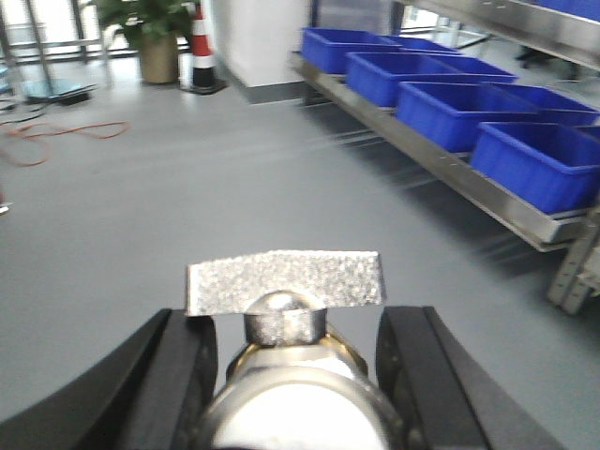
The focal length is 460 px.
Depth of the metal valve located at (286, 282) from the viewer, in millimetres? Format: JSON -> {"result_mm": 109}
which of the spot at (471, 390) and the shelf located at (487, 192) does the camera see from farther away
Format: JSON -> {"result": "shelf located at (487, 192)"}
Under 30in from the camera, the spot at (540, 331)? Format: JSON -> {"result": false}
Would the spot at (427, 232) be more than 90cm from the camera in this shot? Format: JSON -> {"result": true}
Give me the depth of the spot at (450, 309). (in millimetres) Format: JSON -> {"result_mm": 1538}
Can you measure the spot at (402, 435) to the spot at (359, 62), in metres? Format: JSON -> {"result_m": 2.431}
